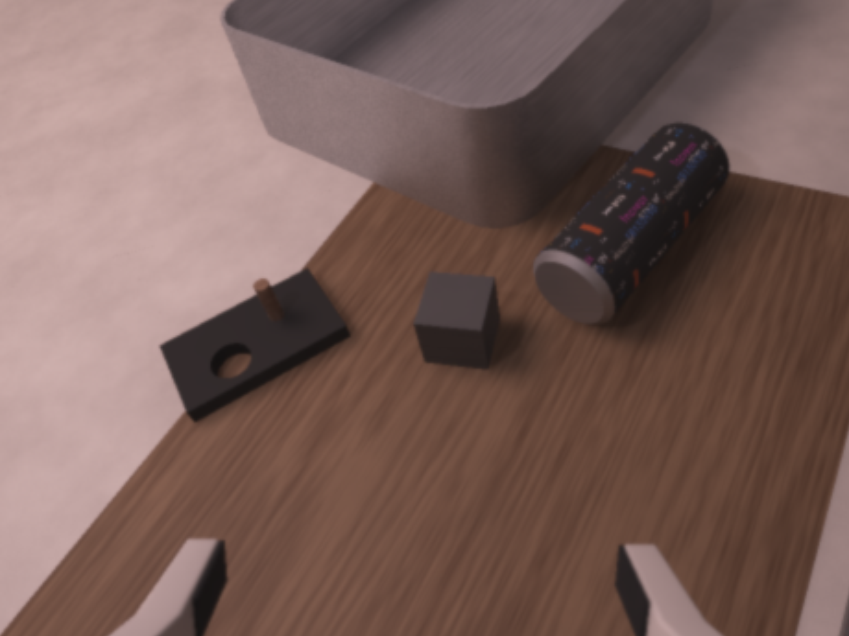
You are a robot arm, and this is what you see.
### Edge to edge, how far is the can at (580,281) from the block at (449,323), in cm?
Roughly 2.3 cm

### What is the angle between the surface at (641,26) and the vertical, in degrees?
Roughly 0°

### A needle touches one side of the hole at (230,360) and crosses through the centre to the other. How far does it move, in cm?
Roughly 2.5 cm

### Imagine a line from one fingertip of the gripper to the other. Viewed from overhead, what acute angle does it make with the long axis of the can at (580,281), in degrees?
Roughly 49°

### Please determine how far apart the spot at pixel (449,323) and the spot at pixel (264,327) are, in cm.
Roughly 12.4 cm

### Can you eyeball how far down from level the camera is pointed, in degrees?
Roughly 51°

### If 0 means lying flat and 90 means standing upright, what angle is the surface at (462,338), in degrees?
Roughly 89°

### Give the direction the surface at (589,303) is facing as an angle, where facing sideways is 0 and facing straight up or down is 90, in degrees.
Roughly 0°

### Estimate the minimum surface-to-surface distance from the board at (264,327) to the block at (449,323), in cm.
Roughly 5.0 cm

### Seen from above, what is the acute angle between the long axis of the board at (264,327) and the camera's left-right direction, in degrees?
Roughly 30°

